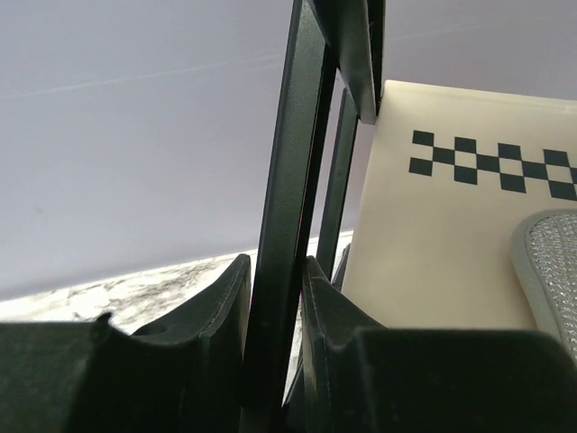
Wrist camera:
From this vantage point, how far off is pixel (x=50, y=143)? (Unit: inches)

11.3 inches, roughly.

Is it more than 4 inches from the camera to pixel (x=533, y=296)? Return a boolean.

True

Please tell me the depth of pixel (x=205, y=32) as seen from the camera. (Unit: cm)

I'd say 24.9 centimeters.

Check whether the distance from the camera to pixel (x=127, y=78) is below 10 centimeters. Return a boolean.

False

